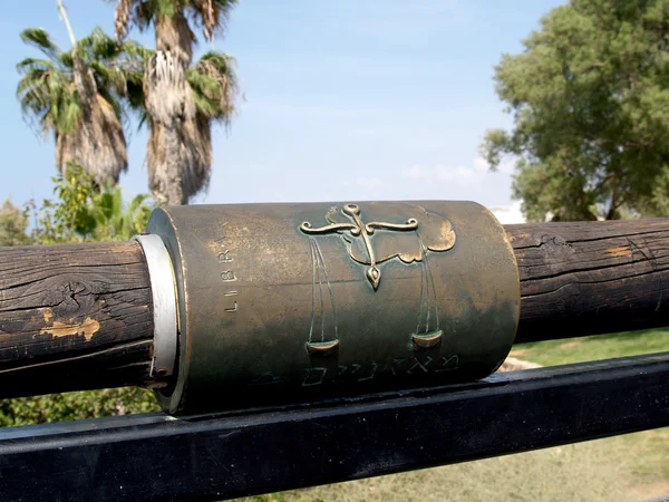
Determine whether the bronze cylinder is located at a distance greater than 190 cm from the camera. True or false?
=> false
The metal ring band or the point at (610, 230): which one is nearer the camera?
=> metal ring band
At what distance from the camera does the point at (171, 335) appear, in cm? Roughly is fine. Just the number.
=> 105
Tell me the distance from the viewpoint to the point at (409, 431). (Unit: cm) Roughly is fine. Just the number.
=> 117
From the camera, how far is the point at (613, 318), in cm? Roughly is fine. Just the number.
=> 128
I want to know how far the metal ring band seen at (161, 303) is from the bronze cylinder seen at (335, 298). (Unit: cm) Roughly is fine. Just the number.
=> 17
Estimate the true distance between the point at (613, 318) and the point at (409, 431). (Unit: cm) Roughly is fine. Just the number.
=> 29
